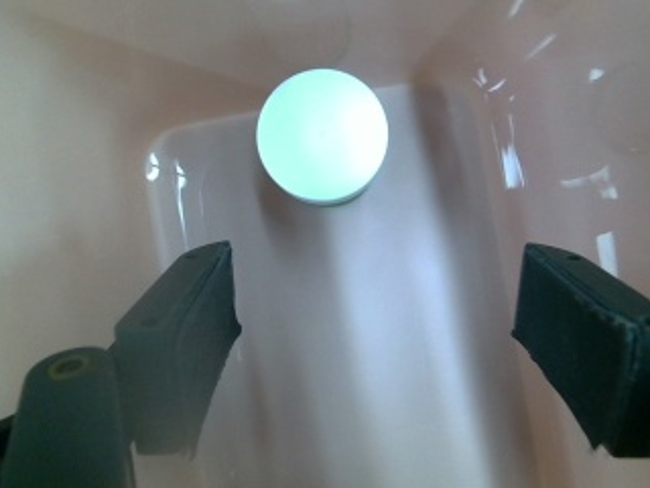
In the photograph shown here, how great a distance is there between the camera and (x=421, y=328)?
7.32 inches

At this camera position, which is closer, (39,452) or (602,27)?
(39,452)

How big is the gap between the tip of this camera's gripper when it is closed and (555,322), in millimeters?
44

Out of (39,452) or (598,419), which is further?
(598,419)

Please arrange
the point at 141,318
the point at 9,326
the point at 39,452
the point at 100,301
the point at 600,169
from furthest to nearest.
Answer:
the point at 600,169 → the point at 100,301 → the point at 9,326 → the point at 141,318 → the point at 39,452

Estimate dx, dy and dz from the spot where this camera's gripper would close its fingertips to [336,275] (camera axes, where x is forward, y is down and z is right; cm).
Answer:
(7.7, 0.7, -0.7)

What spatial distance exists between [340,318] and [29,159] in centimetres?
12.3

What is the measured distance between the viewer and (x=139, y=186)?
0.19 meters

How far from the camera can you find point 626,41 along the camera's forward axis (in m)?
0.18

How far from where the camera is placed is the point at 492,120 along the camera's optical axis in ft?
0.60

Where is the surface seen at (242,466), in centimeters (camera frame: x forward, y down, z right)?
(19.4, 9.8, -3.6)

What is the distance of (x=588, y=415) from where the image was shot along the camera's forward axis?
0.248 ft

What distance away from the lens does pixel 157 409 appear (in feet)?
0.23

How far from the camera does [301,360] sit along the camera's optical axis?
191 mm

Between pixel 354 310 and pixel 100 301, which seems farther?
pixel 354 310

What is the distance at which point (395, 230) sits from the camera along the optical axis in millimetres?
187

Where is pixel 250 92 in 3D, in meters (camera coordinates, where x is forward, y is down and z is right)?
(0.180, -0.062, -0.030)

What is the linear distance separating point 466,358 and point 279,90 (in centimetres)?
13.0

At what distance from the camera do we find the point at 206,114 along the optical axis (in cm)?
18.9

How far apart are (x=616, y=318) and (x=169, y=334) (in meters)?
0.07

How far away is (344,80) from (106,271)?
0.10 meters

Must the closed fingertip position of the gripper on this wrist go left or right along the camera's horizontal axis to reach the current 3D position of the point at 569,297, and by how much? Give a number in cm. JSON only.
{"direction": "right", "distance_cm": 3.3}

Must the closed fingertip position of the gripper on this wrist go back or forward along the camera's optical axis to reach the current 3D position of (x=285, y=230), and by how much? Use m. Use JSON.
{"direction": "forward", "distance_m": 0.078}

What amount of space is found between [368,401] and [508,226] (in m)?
0.10

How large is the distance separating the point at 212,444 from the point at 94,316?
0.09 metres

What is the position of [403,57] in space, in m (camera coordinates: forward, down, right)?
(0.175, -0.074, 0.031)

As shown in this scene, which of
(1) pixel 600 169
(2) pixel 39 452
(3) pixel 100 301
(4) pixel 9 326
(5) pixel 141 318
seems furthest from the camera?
(1) pixel 600 169
